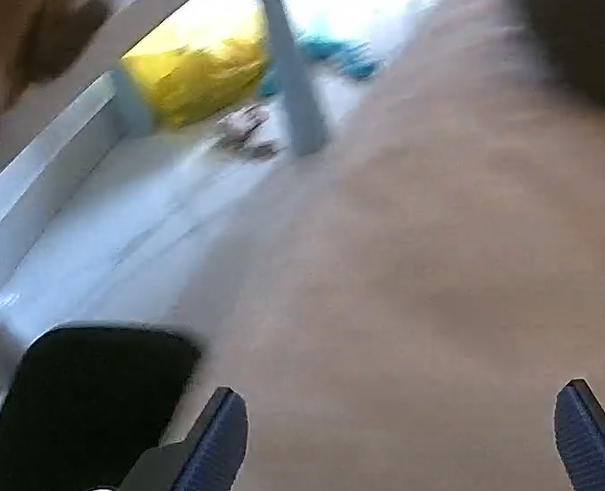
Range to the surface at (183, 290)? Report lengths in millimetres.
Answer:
868
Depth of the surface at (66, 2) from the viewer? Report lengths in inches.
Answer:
17.5
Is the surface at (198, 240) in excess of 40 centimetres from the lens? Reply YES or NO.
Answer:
YES
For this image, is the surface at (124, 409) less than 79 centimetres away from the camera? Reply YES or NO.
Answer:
YES
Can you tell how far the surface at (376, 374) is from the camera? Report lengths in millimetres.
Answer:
189
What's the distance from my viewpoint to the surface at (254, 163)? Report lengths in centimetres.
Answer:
104.4
